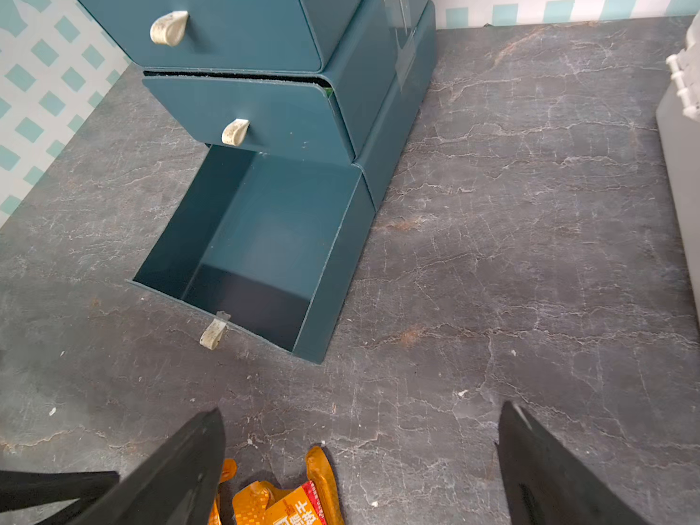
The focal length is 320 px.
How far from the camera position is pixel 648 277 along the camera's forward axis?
233 millimetres

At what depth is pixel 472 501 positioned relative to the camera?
0.212m

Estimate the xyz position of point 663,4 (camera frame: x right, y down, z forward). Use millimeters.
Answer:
(349, -267, 342)

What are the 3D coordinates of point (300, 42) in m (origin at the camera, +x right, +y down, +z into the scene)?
(-0.028, -0.120, 0.184)

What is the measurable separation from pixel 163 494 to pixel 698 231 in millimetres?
311

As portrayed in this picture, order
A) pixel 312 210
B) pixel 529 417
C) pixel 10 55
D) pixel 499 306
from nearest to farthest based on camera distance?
pixel 529 417 → pixel 499 306 → pixel 312 210 → pixel 10 55

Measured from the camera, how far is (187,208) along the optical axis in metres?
0.337

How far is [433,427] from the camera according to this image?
23.6 cm

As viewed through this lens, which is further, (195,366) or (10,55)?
(10,55)

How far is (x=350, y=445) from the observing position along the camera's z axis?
0.810ft

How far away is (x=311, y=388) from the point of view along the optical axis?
274 millimetres

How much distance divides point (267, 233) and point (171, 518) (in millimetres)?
292

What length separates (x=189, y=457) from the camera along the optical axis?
3.18 inches

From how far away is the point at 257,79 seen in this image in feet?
0.727

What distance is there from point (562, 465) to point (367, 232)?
251 millimetres

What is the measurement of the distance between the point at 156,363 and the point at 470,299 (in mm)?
312

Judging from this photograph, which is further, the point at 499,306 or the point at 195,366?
the point at 195,366

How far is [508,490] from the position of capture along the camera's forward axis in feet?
0.307

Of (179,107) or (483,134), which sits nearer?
(179,107)

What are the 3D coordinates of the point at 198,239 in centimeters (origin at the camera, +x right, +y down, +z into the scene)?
(-16.8, -2.4, 35.8)

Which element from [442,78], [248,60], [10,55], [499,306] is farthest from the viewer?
[10,55]

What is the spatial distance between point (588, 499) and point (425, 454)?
189 mm

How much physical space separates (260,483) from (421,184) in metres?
0.282
